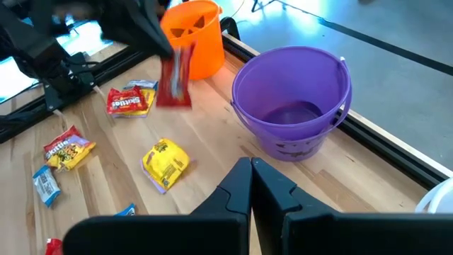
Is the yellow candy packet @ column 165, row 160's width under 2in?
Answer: No
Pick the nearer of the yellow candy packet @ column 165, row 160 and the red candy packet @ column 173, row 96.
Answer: The red candy packet
